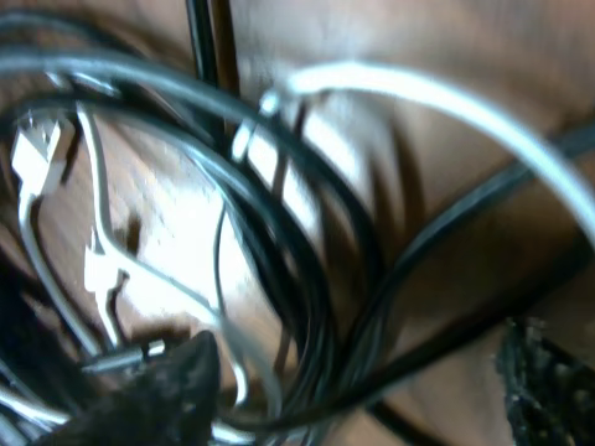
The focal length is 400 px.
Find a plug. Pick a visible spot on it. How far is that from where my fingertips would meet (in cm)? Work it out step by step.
Where the fingertips would meet: at (349, 369), depth: about 9.5 cm
Plug: at (41, 143), depth: about 11.4 cm
Ahead = object depth - fingertip depth = 11.4 - 9.5 = 1.9 cm
Right of the fingertips: about -8.8 cm
Down from the fingertips: about -5.7 cm
Total distance = sqrt(ahead^2 + right^2 + down^2) = sqrt(1.9^2 + (-8.8)^2 + (-5.7)^2) = 10.7 cm
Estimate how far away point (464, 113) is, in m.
0.079
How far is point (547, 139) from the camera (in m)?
0.077
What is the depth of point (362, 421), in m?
0.061
